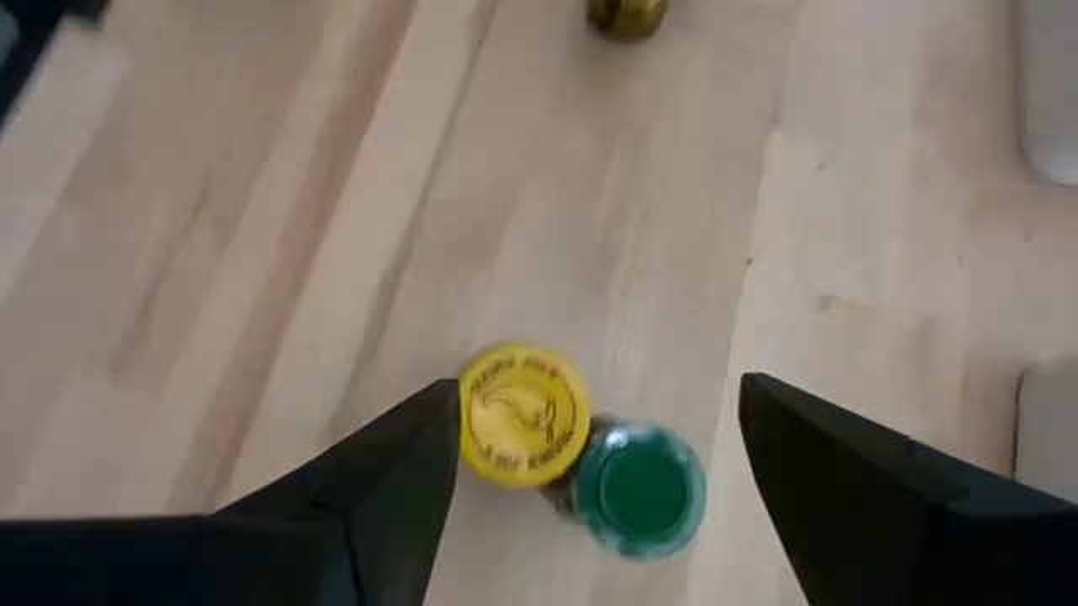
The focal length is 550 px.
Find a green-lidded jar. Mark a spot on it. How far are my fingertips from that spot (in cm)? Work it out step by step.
Where the fingertips would meet: at (592, 399), depth ~ 10.9 cm
Green-lidded jar: at (639, 489), depth ~ 18.3 cm
Forward = object depth - fingertip depth = 18.3 - 10.9 = 7.4 cm
Right of the fingertips ~ 2.3 cm
Down from the fingertips ~ 4.3 cm
Straight-line distance = sqrt(forward**2 + right**2 + down**2) = sqrt(7.4**2 + 2.3**2 + 4.3**2) = 8.9 cm
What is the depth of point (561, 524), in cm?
27.8
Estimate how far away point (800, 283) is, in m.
0.323
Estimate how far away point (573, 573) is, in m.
0.273
